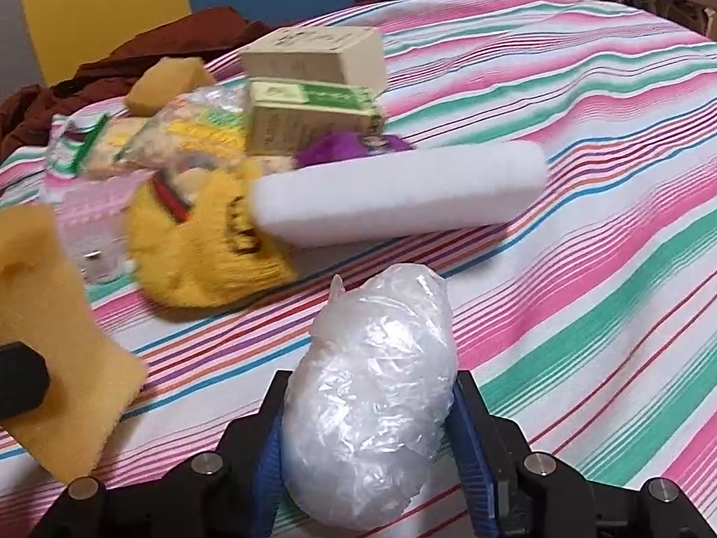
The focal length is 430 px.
In reality, the plastic bag is 0.04 m wide.
For the plastic bag versus the worktop, closer to the camera is the plastic bag.
